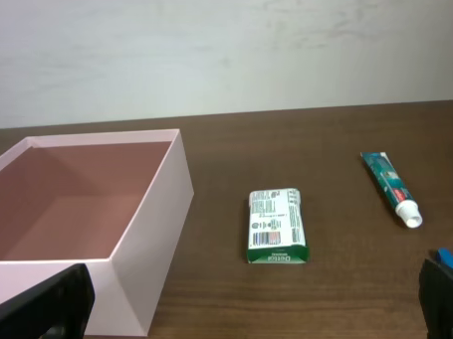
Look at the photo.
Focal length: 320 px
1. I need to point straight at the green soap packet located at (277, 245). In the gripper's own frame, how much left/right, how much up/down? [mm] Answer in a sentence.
The sideways and vertical offset from the gripper's axis to the green soap packet located at (277, 245) is 26mm right and 117mm down.
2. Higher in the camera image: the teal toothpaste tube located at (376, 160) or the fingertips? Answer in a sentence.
The teal toothpaste tube located at (376, 160) is higher in the camera image.
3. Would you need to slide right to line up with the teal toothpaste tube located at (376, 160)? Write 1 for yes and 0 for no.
1
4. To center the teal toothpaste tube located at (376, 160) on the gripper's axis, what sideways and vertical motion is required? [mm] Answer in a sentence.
Aligning the claw with the teal toothpaste tube located at (376, 160) in the end effector's frame takes 164mm right and 98mm down.
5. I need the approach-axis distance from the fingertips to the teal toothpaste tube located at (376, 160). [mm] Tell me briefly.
About 307mm, forward only.
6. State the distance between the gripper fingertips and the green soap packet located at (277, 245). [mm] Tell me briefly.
Around 202mm to the green soap packet located at (277, 245).
